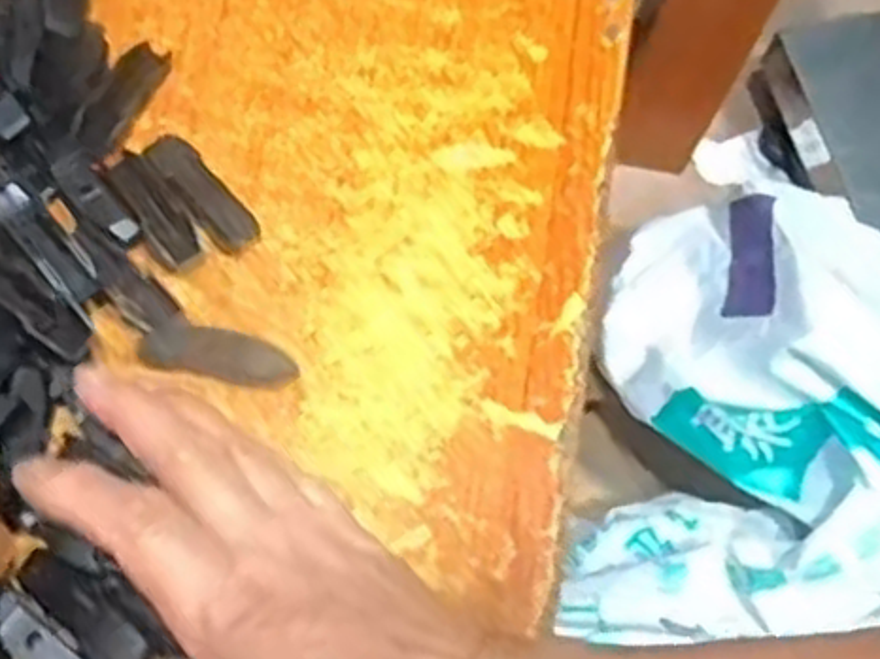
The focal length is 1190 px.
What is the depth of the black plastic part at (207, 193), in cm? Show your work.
Edges: (155, 140), (248, 247)
Real size ≈ 5.0 cm
Size in the image = √((248 − 155)² + (247 − 140)²) = 142 px
Depth = focal length × real size ÷ size in the image = 1190 × 5.0 ÷ 142 = 41.9 cm
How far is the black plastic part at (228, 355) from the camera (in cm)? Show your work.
Edges: (141, 336), (298, 369)
Real size ≈ 5.4 cm
Size in the image = √((298 − 141)² + (369 − 336)²) = 160 px
Depth = focal length × real size ÷ size in the image = 1190 × 5.4 ÷ 160 = 40.2 cm
